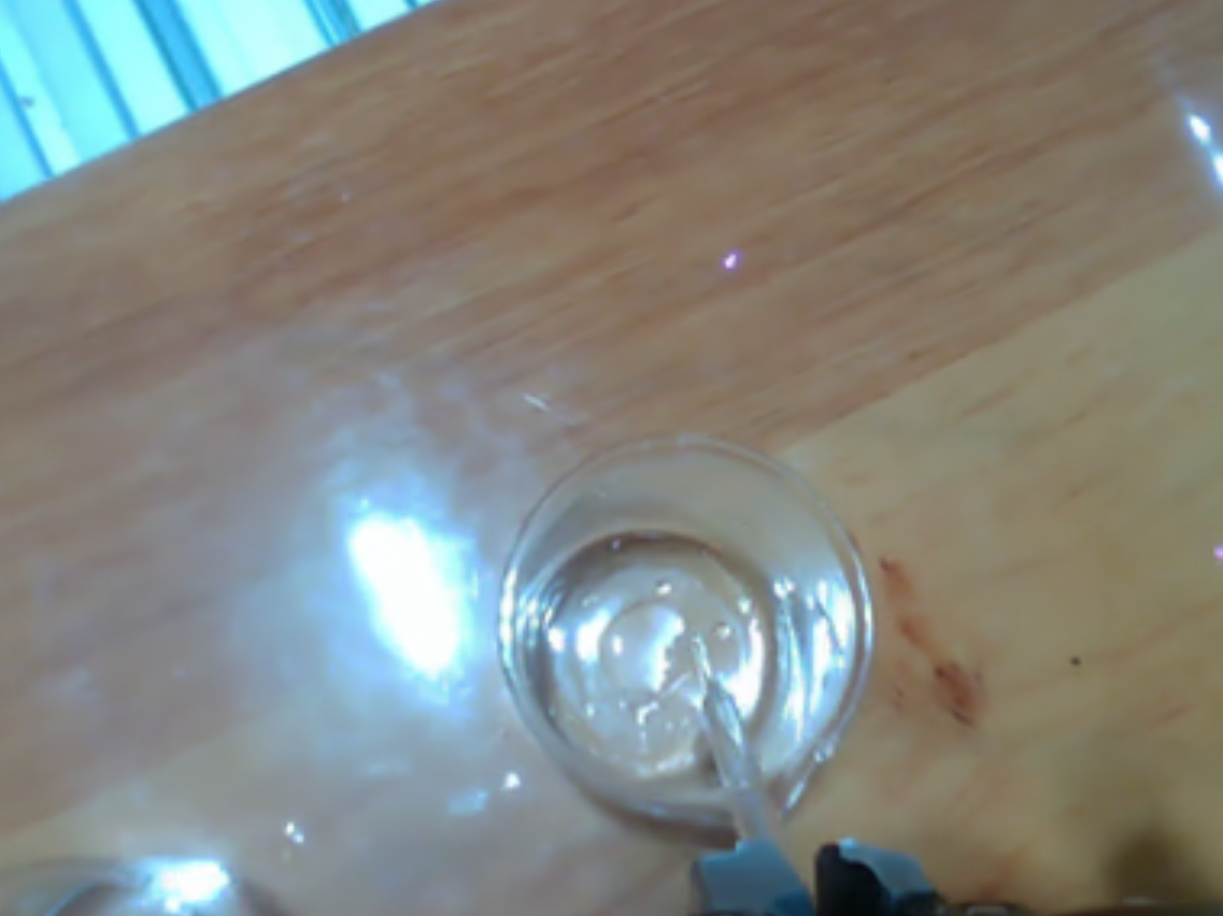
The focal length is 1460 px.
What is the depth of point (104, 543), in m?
0.409
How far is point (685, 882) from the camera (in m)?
0.399
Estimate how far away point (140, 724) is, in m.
0.402
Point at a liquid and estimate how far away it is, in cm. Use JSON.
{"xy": [646, 598], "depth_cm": 40.9}
